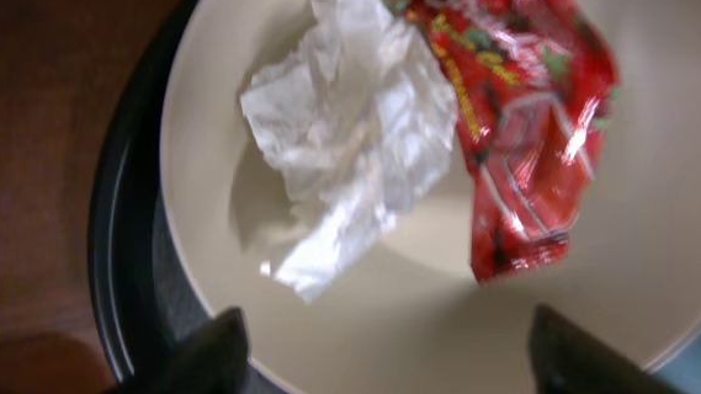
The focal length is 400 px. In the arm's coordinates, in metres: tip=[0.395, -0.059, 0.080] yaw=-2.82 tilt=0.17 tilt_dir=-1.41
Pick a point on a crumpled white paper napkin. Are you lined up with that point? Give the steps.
Crumpled white paper napkin: pixel (348, 136)
Where the gripper would land: (385, 207)
Offset right in the picture ≈ -0.013 m
Offset up in the picture ≈ 0.038 m
Picture right, in the arm's axes = (cos(yaw), sin(yaw)) = (cos(-2.82), sin(-2.82)) = (-0.949, -0.316)
Picture up, in the arm's axes = (-sin(yaw), cos(yaw)) = (0.316, -0.949)
Move = offset right × picture right + offset up × picture up = -0.013 × (-0.949, -0.316) + 0.038 × (0.316, -0.949) = (0.024, -0.032) m
Goal = tip + move = (0.395, -0.059) + (0.024, -0.032) = (0.419, -0.091) m
Distance to move = √(0.024² + (-0.032)²) = 0.040 m
Lined up (within 0.02 m)? 0.040 ≥ 0.02, so no
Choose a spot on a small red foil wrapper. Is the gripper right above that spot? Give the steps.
Small red foil wrapper: pixel (526, 123)
Where the gripper would land: (385, 207)
Offset right in the picture ≈ 0.047 m
Offset up in the picture ≈ 0.041 m
Picture right, in the arm's axes = (cos(yaw), sin(yaw)) = (cos(-2.82), sin(-2.82)) = (-0.949, -0.316)
Picture up, in the arm's axes = (-sin(yaw), cos(yaw)) = (0.316, -0.949)
Move = offset right × picture right + offset up × picture up = 0.047 × (-0.949, -0.316) + 0.041 × (0.316, -0.949) = (-0.032, -0.054) m
Goal = tip + move = (0.395, -0.059) + (-0.032, -0.054) = (0.363, -0.113) m
Distance to move = √((-0.032)² + (-0.054)²) = 0.063 m
Lined up (within 0.02 m)? 0.063 ≥ 0.02, so no
